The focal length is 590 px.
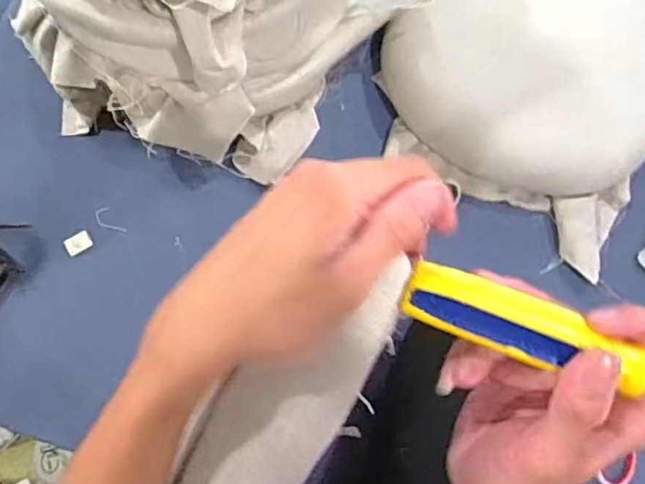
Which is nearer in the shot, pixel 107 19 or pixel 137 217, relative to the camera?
pixel 107 19

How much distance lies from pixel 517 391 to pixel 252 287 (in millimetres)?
167

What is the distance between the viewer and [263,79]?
0.78 m

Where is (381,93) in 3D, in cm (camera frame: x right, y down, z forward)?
(8.9, -24.2, 98.1)

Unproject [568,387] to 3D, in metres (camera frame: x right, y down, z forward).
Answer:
(0.106, 0.064, 0.275)

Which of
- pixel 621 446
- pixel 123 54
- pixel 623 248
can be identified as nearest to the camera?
pixel 621 446

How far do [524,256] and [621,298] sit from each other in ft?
0.45

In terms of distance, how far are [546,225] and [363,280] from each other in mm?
751

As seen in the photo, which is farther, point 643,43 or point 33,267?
point 643,43

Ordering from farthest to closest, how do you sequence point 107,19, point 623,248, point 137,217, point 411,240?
1. point 623,248
2. point 137,217
3. point 107,19
4. point 411,240

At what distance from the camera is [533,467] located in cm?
28.6

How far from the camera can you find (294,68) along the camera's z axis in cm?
81.5

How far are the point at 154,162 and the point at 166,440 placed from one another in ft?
2.18

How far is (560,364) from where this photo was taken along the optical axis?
277 millimetres

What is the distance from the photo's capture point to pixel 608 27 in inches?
39.13

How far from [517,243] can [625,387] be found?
65.1 centimetres

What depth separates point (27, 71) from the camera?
900 millimetres

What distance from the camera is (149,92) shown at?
0.77 m

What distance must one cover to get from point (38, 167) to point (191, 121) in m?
0.26

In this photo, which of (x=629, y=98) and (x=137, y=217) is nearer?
(x=137, y=217)

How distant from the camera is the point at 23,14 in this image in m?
0.81

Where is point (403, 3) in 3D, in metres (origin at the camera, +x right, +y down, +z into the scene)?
(0.119, -0.366, 0.930)

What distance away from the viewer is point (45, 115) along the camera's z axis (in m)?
0.88
